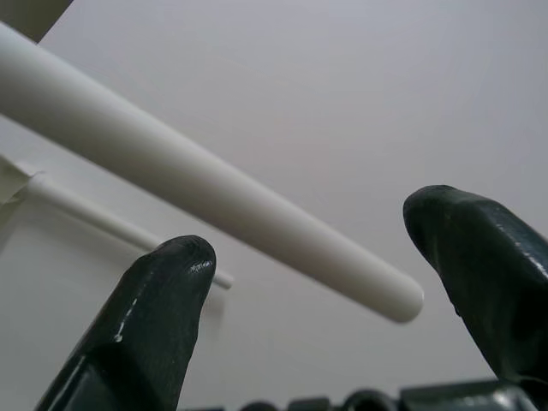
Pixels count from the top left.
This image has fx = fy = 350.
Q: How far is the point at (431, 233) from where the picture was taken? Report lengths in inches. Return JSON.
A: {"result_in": 3.3}
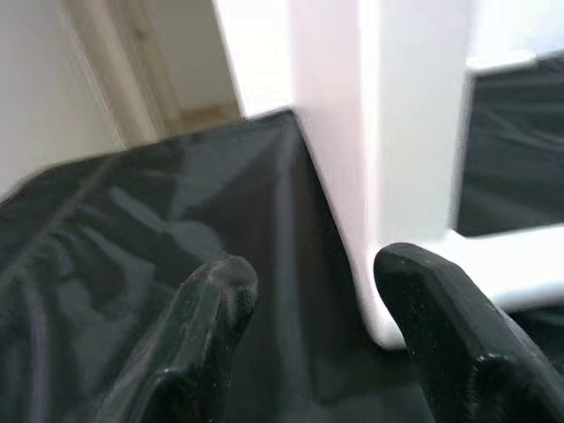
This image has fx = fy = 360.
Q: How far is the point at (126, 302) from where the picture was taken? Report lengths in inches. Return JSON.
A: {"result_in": 10.5}
